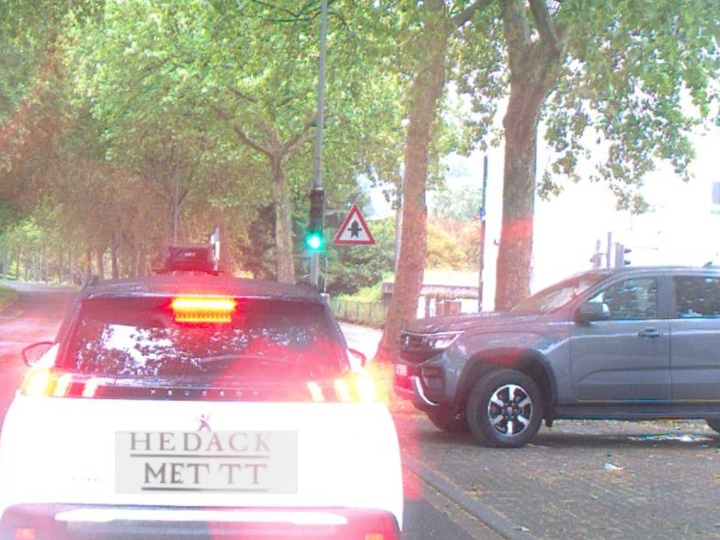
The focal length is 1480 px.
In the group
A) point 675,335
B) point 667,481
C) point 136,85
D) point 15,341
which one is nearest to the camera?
point 15,341

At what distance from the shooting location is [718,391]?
1566 cm

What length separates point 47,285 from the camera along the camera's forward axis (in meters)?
5.95

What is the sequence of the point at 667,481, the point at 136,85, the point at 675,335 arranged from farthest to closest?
1. the point at 136,85
2. the point at 675,335
3. the point at 667,481

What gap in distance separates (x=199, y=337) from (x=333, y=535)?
924 mm

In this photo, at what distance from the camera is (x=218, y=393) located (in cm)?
591

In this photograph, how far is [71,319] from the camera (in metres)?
5.91

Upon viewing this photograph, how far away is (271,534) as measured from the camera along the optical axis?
5881mm

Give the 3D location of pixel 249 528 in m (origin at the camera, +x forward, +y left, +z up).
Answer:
(5.90, 0.44, -0.98)

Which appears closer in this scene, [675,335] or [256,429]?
[256,429]

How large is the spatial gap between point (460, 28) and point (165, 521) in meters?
24.8

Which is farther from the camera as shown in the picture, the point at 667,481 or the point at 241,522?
the point at 667,481

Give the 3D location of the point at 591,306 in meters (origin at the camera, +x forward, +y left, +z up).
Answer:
(15.26, -2.33, -0.36)

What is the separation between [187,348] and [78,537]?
2.75ft

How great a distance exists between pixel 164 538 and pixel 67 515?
0.40 m

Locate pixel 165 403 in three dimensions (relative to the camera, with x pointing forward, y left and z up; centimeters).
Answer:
(590, 77, -51)

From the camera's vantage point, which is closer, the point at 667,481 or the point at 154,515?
the point at 154,515

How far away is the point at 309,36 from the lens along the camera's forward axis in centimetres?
3484

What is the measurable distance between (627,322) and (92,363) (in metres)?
10.3

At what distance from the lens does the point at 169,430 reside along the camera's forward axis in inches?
232

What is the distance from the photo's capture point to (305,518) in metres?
5.97

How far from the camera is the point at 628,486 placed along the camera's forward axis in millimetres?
12205

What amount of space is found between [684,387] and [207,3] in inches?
871
